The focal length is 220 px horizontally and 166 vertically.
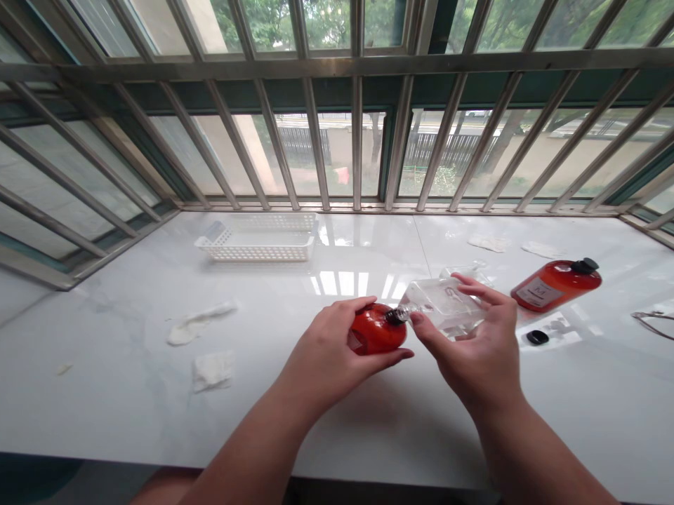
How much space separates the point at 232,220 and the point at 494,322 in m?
0.625

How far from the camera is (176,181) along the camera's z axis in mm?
719

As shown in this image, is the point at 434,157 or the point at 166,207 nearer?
the point at 434,157

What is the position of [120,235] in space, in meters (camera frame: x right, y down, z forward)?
(-0.594, -0.061, 0.639)

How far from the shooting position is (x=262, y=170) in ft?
6.789

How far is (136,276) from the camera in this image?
548 mm

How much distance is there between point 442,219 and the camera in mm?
662

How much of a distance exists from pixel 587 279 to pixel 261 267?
603 mm

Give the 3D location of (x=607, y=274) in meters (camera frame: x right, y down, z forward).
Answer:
(0.883, 0.096, 0.647)

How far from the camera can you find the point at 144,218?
716 millimetres

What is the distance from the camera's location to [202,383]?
337 millimetres

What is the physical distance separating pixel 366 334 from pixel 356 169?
52.6 cm

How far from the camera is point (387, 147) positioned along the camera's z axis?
1.846 ft

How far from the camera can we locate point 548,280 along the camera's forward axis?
1.086ft

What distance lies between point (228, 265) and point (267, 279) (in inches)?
5.07

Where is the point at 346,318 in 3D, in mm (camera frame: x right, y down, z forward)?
(12, 99, 246)

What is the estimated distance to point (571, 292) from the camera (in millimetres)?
321

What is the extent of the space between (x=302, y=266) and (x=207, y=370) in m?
0.280

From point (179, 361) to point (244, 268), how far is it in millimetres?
245
